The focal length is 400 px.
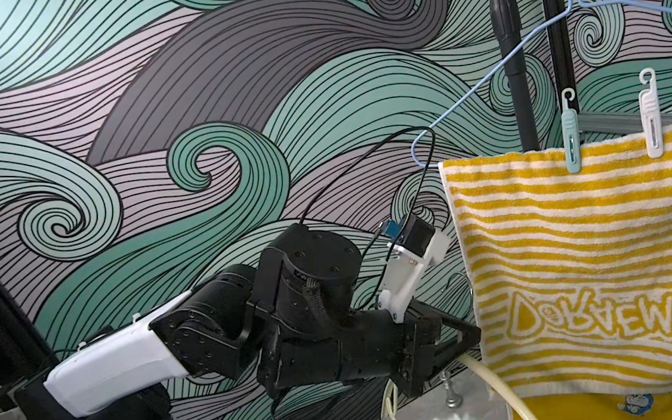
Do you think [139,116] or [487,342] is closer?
[487,342]

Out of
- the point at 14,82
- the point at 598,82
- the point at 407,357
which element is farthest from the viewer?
the point at 598,82

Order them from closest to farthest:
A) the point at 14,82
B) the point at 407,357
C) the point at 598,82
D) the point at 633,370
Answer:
the point at 407,357 < the point at 633,370 < the point at 14,82 < the point at 598,82

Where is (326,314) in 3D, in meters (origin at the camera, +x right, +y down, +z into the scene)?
(-0.004, 0.073, 0.309)

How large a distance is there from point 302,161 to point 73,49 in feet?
1.063

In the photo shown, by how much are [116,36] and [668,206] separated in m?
0.726

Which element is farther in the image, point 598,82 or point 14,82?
point 598,82

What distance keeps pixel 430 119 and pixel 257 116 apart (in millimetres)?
303

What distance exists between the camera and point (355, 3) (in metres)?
0.691

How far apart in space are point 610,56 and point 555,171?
1.595 ft

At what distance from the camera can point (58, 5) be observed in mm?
644

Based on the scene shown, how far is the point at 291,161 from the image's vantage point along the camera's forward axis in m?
0.730

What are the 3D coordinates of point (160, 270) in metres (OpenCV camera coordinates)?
(-0.268, 0.093, 0.737)

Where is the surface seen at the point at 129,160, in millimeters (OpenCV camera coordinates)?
(-291, -66, 696)

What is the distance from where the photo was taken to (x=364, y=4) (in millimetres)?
693

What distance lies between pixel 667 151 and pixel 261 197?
597 mm

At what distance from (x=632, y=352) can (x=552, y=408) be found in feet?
0.442

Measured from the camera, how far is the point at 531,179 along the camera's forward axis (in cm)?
38.1

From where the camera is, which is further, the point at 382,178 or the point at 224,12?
the point at 382,178

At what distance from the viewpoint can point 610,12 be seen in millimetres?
635

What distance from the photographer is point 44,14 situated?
64.5cm

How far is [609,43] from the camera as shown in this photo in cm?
66.0

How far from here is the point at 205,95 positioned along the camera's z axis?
2.264 feet
